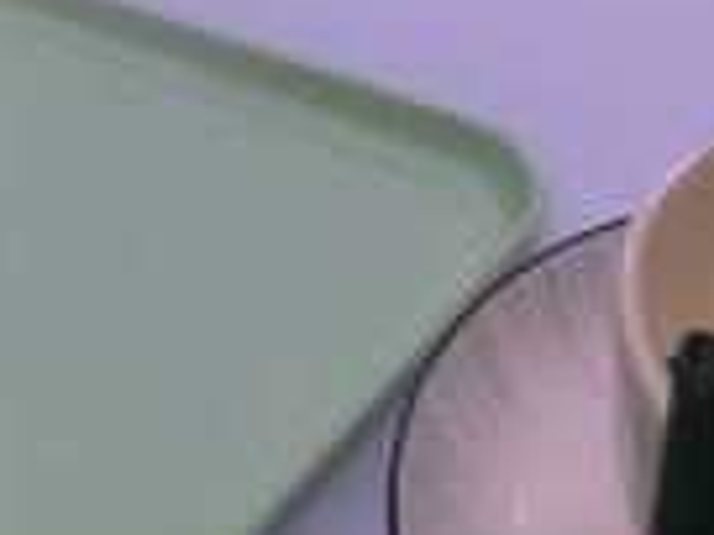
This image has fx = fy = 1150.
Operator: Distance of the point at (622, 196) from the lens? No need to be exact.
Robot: approx. 0.31 metres
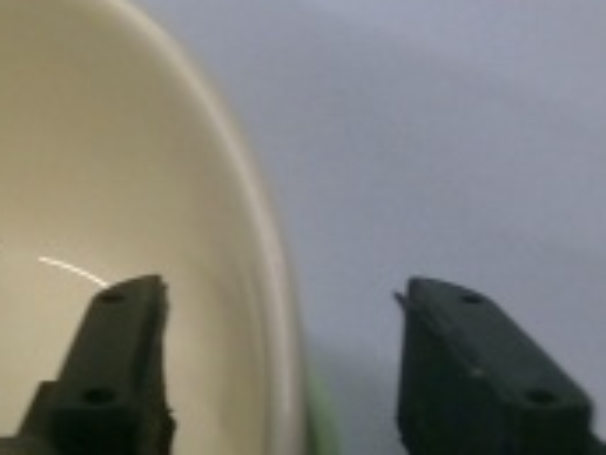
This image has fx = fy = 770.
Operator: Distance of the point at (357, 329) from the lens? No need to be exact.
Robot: approx. 0.13 metres
